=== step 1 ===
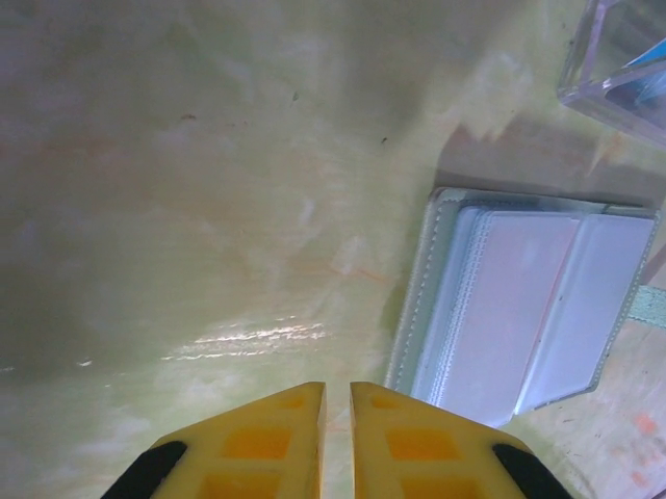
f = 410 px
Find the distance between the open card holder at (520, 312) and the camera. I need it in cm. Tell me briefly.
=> About 15.5 centimetres.
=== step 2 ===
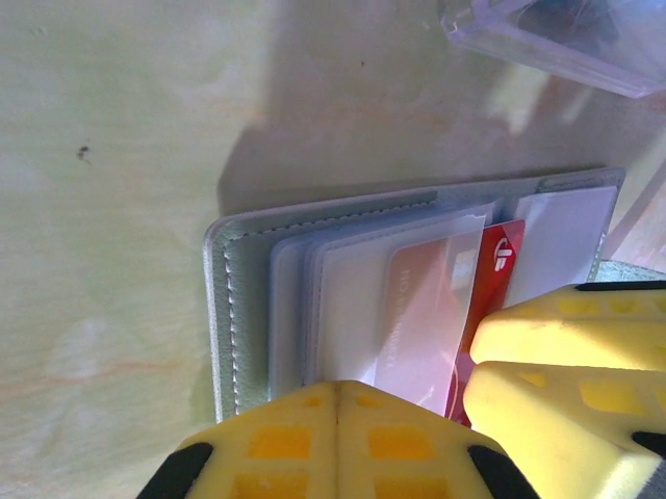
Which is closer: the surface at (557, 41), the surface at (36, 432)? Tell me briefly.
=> Should be the surface at (36, 432).
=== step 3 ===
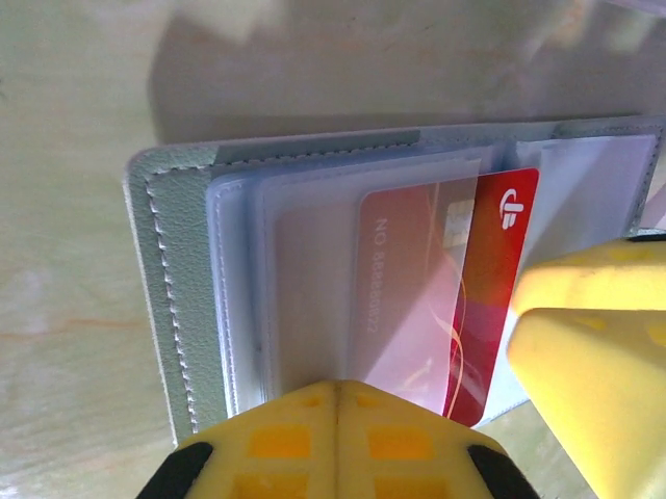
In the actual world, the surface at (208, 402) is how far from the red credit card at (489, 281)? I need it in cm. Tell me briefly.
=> Looks like 7.5 centimetres.
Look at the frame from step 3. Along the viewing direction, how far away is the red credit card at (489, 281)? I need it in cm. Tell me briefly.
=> About 10.8 centimetres.
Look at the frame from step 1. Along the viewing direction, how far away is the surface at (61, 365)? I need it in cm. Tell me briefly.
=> 8.9 centimetres.
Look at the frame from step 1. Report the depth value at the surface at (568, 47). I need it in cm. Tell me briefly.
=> Close to 13.5 centimetres.
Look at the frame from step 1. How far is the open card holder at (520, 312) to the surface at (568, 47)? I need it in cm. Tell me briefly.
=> Around 9.4 centimetres.
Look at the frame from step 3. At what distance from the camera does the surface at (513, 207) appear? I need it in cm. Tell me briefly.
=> The depth is 10.2 centimetres.
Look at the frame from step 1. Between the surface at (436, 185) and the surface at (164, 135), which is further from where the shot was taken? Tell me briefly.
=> That would be the surface at (436, 185).
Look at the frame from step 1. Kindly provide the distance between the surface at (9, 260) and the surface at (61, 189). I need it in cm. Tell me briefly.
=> I'd say 1.7 centimetres.
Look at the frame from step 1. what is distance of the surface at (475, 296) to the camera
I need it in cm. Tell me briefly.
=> Its depth is about 13.7 centimetres.
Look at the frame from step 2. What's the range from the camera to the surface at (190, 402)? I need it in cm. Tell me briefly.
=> About 8.5 centimetres from the camera.
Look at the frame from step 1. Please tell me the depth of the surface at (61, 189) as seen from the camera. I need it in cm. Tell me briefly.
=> Depth: 7.8 centimetres.
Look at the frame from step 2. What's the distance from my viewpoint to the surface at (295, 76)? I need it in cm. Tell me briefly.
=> Somewhere near 7.2 centimetres.
